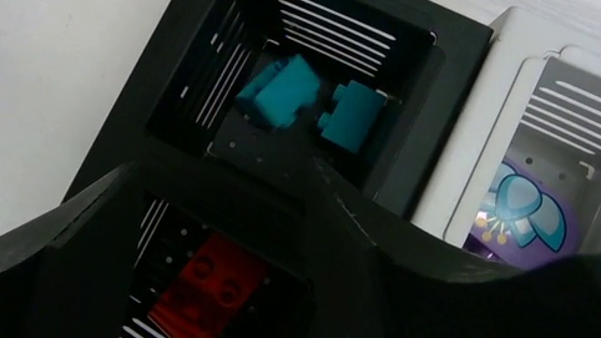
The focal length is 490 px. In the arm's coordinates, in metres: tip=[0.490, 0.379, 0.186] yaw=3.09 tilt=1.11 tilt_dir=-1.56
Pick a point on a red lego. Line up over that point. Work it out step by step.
Red lego: pixel (222, 275)
Going straight down, the gripper lands at: (233, 176)
Error right in the picture ≈ -0.016 m
Error up in the picture ≈ -0.039 m
Picture right, in the arm's axes = (cos(yaw), sin(yaw)) = (cos(3.09), sin(3.09)) = (-0.999, 0.052)
Picture up, in the arm's axes = (-sin(yaw), cos(yaw)) = (-0.052, -0.999)
Move = error right × picture right + error up × picture up = -0.016 × (-0.999, 0.052) + (-0.039) × (-0.052, -0.999) = (0.018, 0.038) m
Goal = tip + move = (0.490, 0.379) + (0.018, 0.038) = (0.508, 0.417) m
Length of the move = √(0.018² + 0.038²) = 0.042 m
Lined up to begin with (within 0.02 m)? 0.042 ≥ 0.02, so no
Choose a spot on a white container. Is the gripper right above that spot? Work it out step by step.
White container: pixel (552, 102)
Going straight down, the gripper lands at: (233, 176)
Error right in the picture ≈ 0.124 m
Error up in the picture ≈ 0.030 m
Picture right, in the arm's axes = (cos(yaw), sin(yaw)) = (cos(3.09), sin(3.09)) = (-0.999, 0.052)
Picture up, in the arm's axes = (-sin(yaw), cos(yaw)) = (-0.052, -0.999)
Move = error right × picture right + error up × picture up = 0.124 × (-0.999, 0.052) + 0.030 × (-0.052, -0.999) = (-0.125, -0.024) m
Goal = tip + move = (0.490, 0.379) + (-0.125, -0.024) = (0.365, 0.355) m
Length of the move = √((-0.125)² + (-0.024)²) = 0.127 m
Lined up (within 0.02 m)? 0.127 ≥ 0.02, so no
